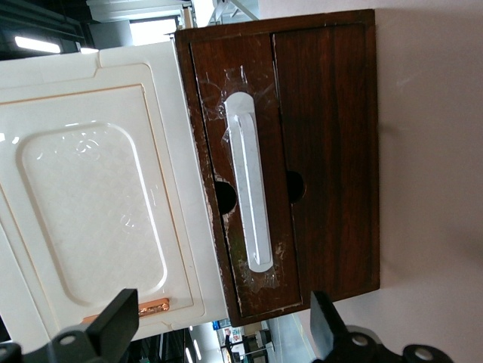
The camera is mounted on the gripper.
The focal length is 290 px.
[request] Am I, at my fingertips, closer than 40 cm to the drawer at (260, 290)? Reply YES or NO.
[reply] YES
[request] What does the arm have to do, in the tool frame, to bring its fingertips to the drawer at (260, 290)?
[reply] 3.5 cm to the right, 11.7 cm down and 19.6 cm forward
